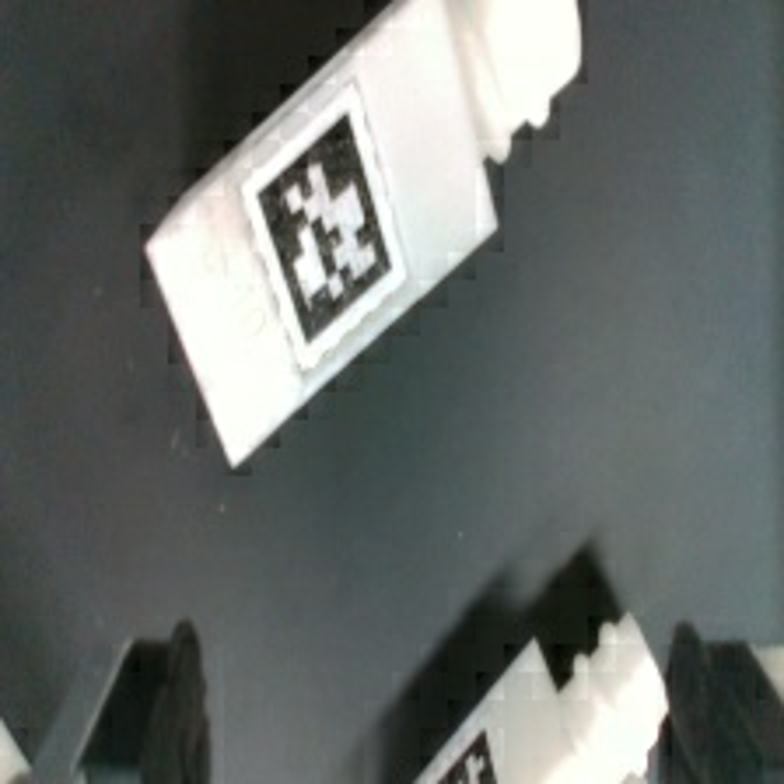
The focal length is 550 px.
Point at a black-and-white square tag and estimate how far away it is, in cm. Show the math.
Pixel: (320, 211)
Endpoints: (259, 248), (390, 209)
Apparent size = √((390 - 259)² + (248 - 209)²) = 137 px
Physical size ≈ 2.6 cm
Depth = focal length · physical size / apparent size = 550 · 2.6 / 137 = 10.4 cm
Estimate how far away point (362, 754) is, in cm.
17.2
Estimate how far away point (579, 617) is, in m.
0.17
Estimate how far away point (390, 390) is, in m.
0.15
